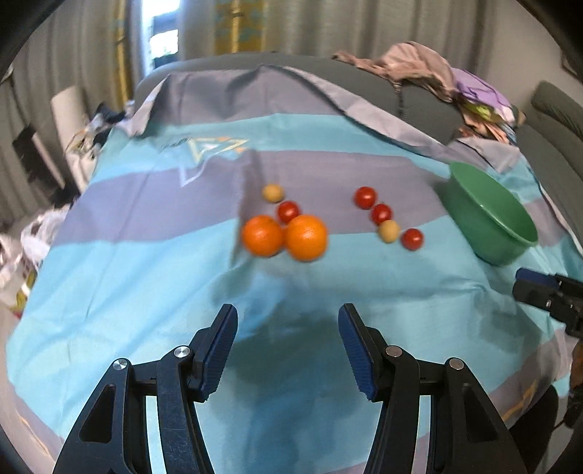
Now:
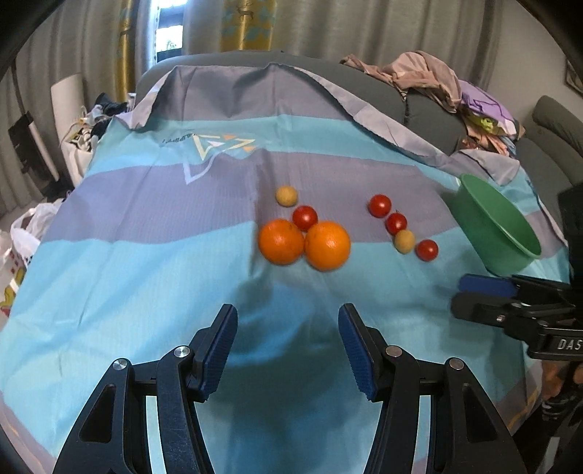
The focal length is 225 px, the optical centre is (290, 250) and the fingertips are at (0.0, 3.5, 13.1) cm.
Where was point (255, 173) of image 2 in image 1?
[242, 173]
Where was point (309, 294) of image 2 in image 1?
[288, 283]
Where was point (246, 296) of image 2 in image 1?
[227, 285]
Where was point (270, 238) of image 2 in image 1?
[251, 233]
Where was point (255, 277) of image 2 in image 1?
[235, 268]
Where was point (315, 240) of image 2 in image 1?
[292, 233]
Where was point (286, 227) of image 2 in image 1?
[267, 222]
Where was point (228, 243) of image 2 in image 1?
[214, 238]
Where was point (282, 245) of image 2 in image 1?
[261, 239]
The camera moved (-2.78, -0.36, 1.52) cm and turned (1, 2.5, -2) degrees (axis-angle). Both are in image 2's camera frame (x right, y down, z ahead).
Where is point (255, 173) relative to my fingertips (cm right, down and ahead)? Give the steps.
Same point in image 1: (242, 173)
Lens distortion: too large to triangulate
Estimated depth ≈ 25.8 cm
Right of the camera ≈ -4.2 cm
Down from the camera ≈ -9.3 cm
From the fingertips = (right, down, depth) - fingertips = (-4.2, -9.3, 25.8) - (0.0, 3.5, 13.1) = (-4.2, -12.8, 12.7) cm
Would closing now pinch that exact spot? no
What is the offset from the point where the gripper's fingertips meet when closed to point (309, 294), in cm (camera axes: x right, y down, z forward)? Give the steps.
Same point in image 1: (288, 283)
Lens distortion: small
Corrected for the turn = (288, 283) rotated by (-1, -2.5, 2) degrees = (277, 287)
Parallax in x = 277 - 309 = -32 px
Pixels from centre = 277 - 290 = -13 px
Depth = (focal length · move right - pixels from centre · move ahead) / parallax = (225 · (-2.78) - (-13) · 1.52) / (-32) = (-625.5 - (-19.76)) / (-32) = -605.74 / (-32) = 18.9 cm
Right of the camera = (x - centre x) · depth / focal length = (309 - 290) · 18.9 / 225 = 1.6 cm
Down from the camera = (y - centre y) · depth / focal length = (294 - 250) · 18.9 / 225 = 3.7 cm
From the fingertips = (right, down, depth) - fingertips = (1.6, 3.7, 18.9) - (0.0, 3.5, 13.1) = (1.6, 0.2, 5.8) cm
Would closing now pinch that exact spot? no
